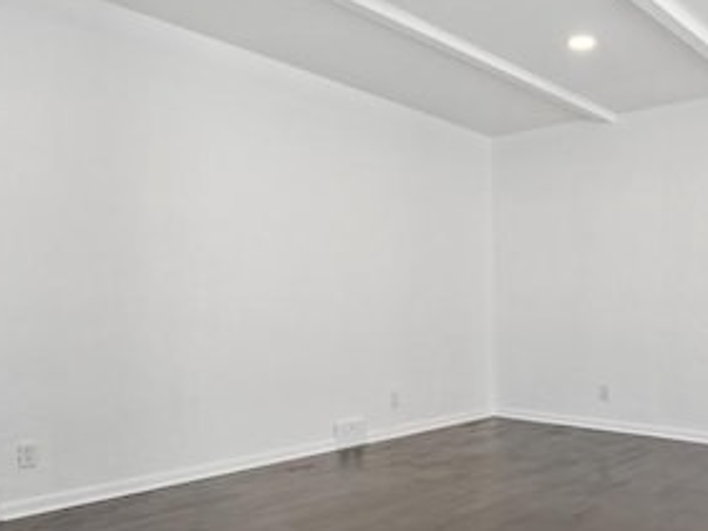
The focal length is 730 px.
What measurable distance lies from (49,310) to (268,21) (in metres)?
2.01

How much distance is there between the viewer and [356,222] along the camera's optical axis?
223 inches

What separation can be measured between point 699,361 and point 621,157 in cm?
181

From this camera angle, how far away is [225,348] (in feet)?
15.7

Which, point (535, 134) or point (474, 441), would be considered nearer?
point (474, 441)

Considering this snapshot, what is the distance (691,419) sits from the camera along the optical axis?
5361 millimetres

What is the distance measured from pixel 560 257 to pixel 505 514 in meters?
3.24

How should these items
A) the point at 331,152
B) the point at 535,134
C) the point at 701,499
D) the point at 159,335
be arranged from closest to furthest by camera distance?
the point at 701,499
the point at 159,335
the point at 331,152
the point at 535,134

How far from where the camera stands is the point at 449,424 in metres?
6.28

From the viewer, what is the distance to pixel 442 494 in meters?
4.04

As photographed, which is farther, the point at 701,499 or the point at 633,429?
the point at 633,429

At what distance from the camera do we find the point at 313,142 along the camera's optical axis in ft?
17.7

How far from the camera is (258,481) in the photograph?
4.47 m

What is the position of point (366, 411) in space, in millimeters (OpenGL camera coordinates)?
(124, -1135, -5627)

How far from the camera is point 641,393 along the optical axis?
5.70 m

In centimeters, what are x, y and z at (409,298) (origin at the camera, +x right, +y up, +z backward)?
(49, -28, -606)

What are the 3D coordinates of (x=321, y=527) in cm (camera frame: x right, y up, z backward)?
(-14, -127, -353)

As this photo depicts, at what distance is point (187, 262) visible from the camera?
15.2ft

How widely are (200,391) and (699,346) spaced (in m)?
3.68

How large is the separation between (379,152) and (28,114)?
2.60 meters

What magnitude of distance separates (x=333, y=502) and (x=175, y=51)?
9.19 ft

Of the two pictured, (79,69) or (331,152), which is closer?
(79,69)

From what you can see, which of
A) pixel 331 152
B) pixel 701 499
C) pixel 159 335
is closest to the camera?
pixel 701 499
